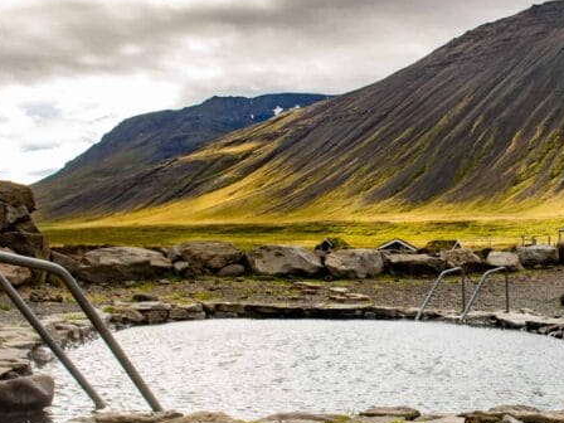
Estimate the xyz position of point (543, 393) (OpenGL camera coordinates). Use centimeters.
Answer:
(355, -249, -991)

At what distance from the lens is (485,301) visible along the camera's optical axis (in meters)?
22.3

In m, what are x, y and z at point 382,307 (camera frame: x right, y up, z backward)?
(2.81, -2.71, -21.12)

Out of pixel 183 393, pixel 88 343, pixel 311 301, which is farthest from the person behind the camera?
pixel 311 301

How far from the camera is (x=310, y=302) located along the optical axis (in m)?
23.0

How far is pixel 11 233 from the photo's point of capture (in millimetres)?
26127

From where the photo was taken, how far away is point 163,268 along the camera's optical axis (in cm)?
2792

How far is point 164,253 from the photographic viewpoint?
29.3m

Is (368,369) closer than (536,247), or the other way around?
(368,369)

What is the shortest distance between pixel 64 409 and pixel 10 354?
315 centimetres

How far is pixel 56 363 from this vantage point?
1348 cm

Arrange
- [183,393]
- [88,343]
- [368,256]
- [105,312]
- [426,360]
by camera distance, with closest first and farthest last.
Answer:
[183,393]
[426,360]
[88,343]
[105,312]
[368,256]

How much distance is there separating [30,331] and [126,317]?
15.3ft

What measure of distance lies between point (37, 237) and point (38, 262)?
64.1 feet

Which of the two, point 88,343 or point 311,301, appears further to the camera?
point 311,301

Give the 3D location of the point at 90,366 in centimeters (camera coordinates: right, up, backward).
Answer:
(-306, -256, -1310)

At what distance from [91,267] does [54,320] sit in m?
10.1

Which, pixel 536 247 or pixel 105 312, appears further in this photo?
pixel 536 247

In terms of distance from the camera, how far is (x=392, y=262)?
29.6 m

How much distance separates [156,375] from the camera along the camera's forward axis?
480 inches

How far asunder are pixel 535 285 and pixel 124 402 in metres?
19.1

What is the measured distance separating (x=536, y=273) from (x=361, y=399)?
21124 millimetres

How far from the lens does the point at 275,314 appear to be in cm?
2143
